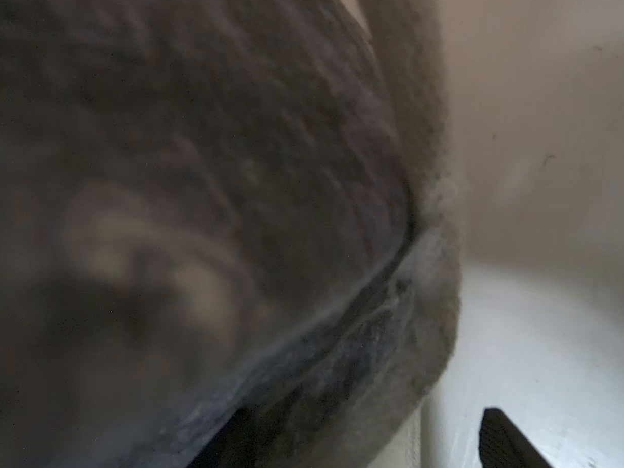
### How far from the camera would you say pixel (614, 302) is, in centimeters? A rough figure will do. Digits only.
11

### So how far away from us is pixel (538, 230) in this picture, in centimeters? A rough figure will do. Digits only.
14

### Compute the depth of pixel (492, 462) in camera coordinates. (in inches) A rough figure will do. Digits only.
3

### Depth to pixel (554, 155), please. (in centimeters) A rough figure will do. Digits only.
13

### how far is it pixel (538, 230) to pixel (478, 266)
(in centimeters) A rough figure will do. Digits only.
3

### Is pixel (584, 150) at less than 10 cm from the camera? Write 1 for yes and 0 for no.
0

